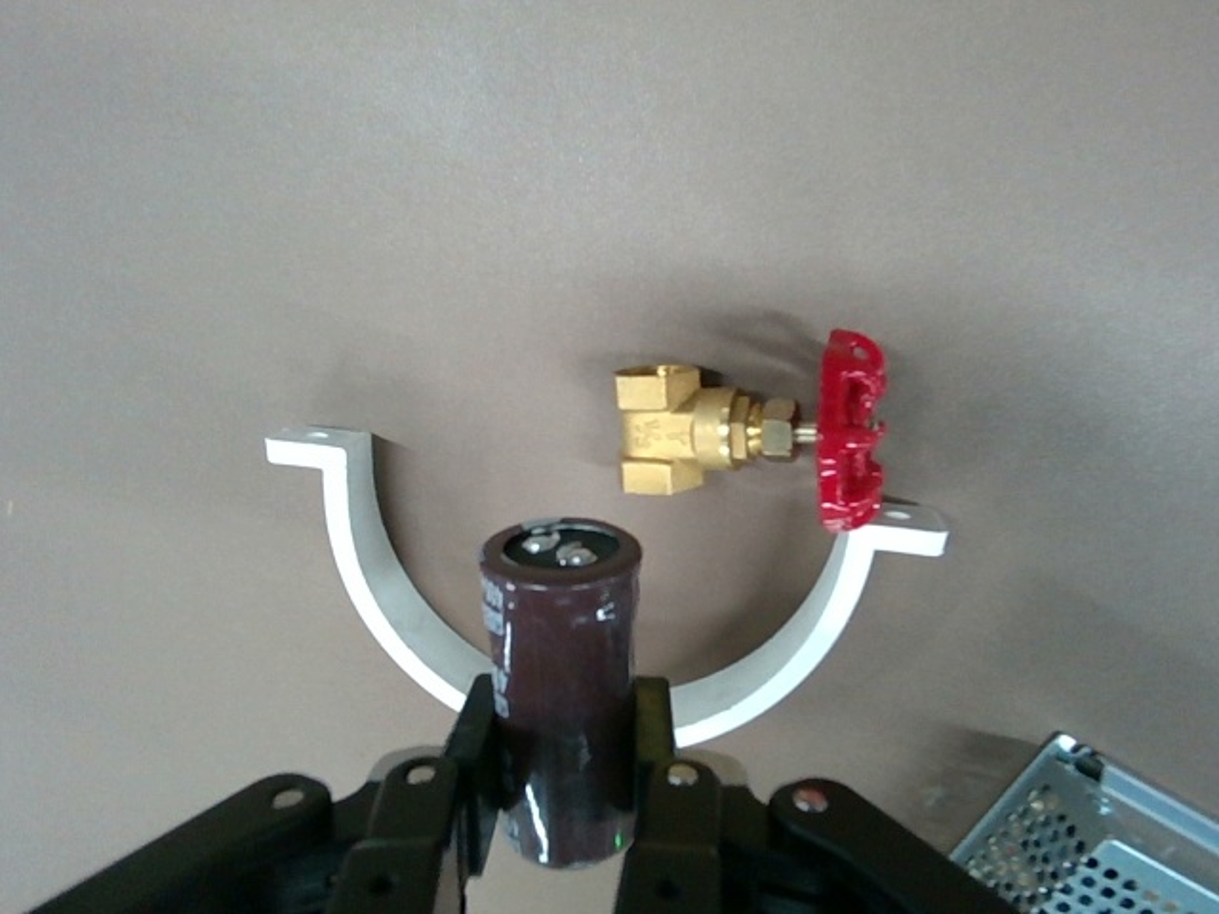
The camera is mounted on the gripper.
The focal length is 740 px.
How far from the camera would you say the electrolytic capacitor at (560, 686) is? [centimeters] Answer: Approx. 13.3 cm
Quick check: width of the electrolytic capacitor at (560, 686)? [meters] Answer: Approx. 0.026 m
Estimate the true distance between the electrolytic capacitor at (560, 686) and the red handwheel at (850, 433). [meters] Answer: Approx. 0.088 m
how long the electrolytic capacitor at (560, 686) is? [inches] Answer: Approx. 2.6 in
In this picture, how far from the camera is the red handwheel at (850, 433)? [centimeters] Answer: Approx. 17.1 cm
